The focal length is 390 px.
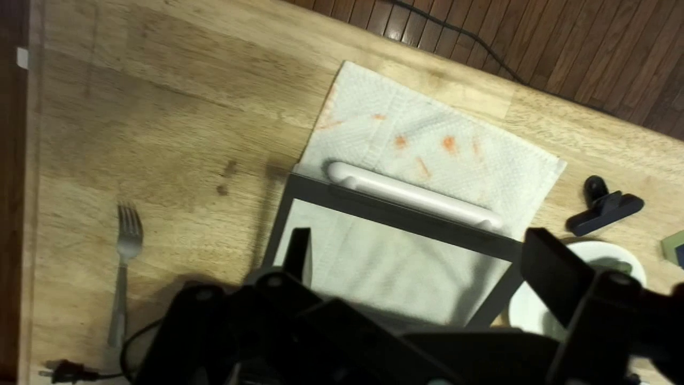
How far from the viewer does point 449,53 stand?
1.32 m

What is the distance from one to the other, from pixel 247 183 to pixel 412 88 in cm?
20.2

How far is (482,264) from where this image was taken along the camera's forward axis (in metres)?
0.44

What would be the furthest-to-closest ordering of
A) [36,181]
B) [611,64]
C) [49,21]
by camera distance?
1. [611,64]
2. [36,181]
3. [49,21]

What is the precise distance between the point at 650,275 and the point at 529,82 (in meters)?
1.04

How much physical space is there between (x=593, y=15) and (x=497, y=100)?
1.23 metres

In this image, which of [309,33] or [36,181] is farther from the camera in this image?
[36,181]

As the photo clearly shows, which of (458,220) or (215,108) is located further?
(458,220)

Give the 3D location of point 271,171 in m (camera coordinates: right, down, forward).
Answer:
(-0.079, -0.025, 0.425)

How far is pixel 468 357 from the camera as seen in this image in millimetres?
88

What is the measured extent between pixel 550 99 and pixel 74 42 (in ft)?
1.56

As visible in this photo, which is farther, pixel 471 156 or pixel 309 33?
pixel 471 156

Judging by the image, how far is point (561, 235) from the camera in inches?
18.50

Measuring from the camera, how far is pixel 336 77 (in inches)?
15.52

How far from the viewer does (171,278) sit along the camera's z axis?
1.515 ft

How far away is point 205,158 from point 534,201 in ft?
1.22

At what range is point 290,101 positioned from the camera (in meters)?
0.40

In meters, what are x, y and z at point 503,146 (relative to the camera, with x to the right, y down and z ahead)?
(0.173, -0.053, 0.427)

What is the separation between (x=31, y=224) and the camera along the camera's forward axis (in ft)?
1.41

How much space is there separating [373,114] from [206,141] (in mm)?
177

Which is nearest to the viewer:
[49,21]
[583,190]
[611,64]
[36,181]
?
[49,21]

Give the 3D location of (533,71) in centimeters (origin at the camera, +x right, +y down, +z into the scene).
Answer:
(65.6, -42.9, 136.0)

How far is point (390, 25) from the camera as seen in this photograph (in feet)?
4.18
